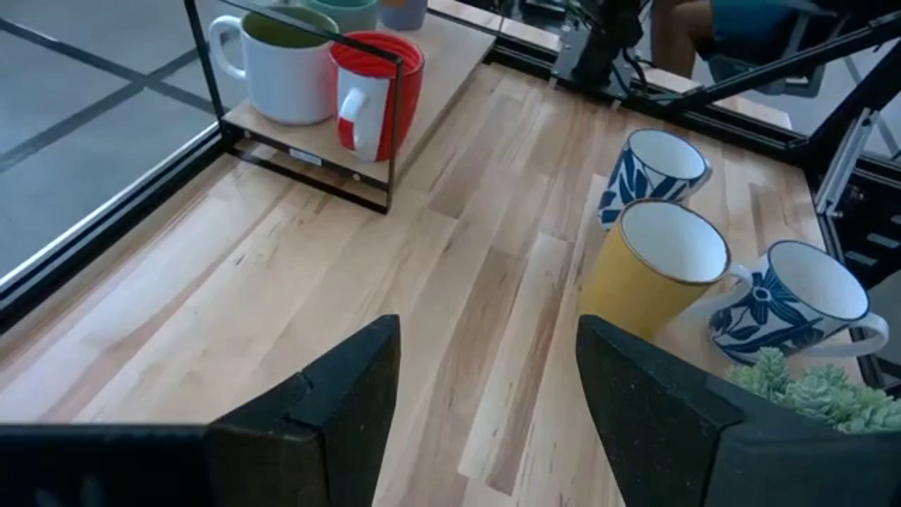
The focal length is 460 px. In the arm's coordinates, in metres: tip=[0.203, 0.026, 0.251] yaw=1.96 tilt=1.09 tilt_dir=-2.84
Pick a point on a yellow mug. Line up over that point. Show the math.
Yellow mug: at (655, 227)
Going straight down, the gripper lands: below the picture
Error right in the picture ~ 0.195 m
Error up in the picture ~ 0.229 m
Picture right, in the arm's axes = (cos(yaw), sin(yaw)) = (cos(1.96), sin(1.96)) = (-0.379, 0.925)
Picture up, in the arm's axes = (-sin(yaw), cos(yaw)) = (-0.925, -0.379)
Move = error right * picture right + error up * picture up = 0.195 * (-0.379, 0.925) + 0.229 * (-0.925, -0.379) = (-0.286, 0.094) m
Goal = tip + move = (0.203, 0.026) + (-0.286, 0.094) = (-0.083, 0.120) m
Distance to move = sqrt((-0.286)**2 + 0.094**2) = 0.301 m
Lined up to begin with (within 0.02 m)? 0.301 >= 0.02, so no
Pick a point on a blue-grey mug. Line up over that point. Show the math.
Blue-grey mug: at (662, 171)
Going straight down, the gripper lands: below the picture
Error right in the picture ~ 0.237 m
Error up in the picture ~ 0.328 m
Picture right, in the arm's axes = (cos(yaw), sin(yaw)) = (cos(1.96), sin(1.96)) = (-0.379, 0.925)
Picture up, in the arm's axes = (-sin(yaw), cos(yaw)) = (-0.925, -0.379)
Move = error right * picture right + error up * picture up = 0.237 * (-0.379, 0.925) + 0.328 * (-0.925, -0.379) = (-0.393, 0.095) m
Goal = tip + move = (0.203, 0.026) + (-0.393, 0.095) = (-0.190, 0.121) m
Distance to move = sqrt((-0.393)**2 + 0.095**2) = 0.404 m
Lined up to begin with (within 0.02 m)? 0.404 >= 0.02, so no
